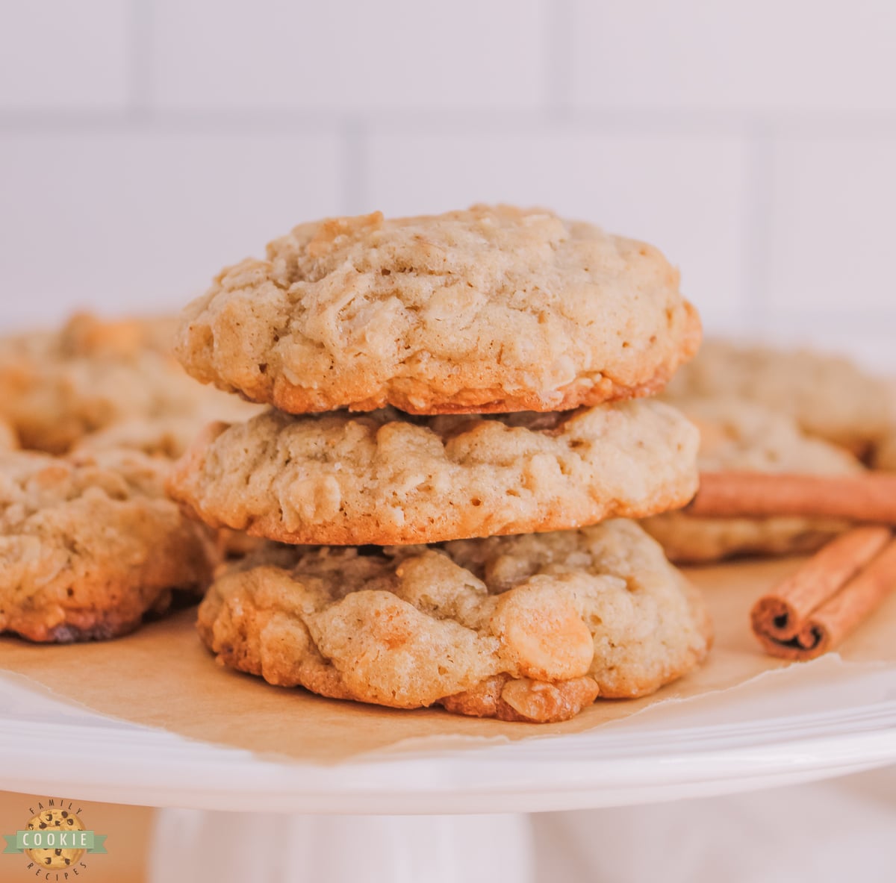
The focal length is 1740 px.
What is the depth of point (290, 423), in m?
0.258
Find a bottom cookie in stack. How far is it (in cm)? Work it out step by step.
Location: (463, 621)
Endpoints: (198, 624), (707, 621)
Apparent size = √((707 − 198)² + (624 − 621)²) = 509 px
True size ≈ 7.3 cm
Distance = focal length × true size ÷ apparent size = 1740 × 7.3 ÷ 509 = 25.0 cm
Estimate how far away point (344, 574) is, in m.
0.258
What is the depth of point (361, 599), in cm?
24.7
